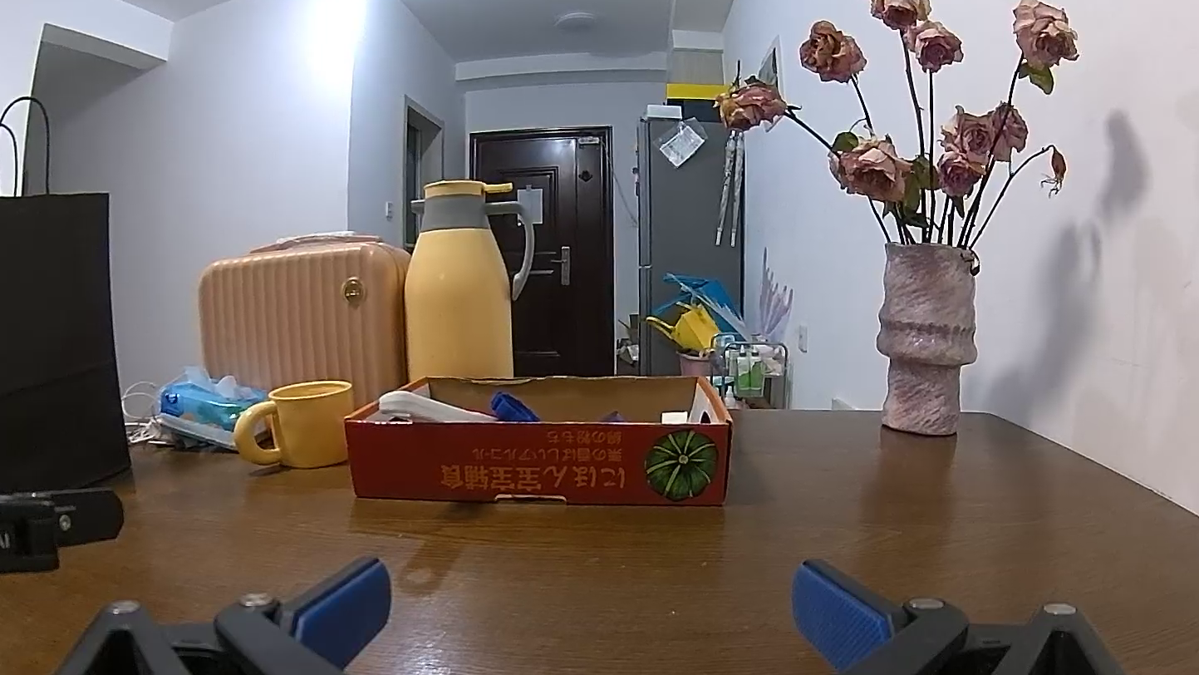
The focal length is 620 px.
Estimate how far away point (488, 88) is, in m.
4.597
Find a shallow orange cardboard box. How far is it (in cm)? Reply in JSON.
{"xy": [538, 463], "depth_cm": 50.1}
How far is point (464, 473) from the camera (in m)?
0.508
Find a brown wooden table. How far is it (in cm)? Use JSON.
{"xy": [842, 525], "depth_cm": 45.5}
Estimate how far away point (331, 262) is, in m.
0.719
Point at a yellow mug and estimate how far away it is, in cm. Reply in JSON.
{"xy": [302, 423], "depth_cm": 59.3}
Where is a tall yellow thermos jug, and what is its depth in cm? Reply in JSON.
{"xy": [461, 284], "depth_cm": 73.4}
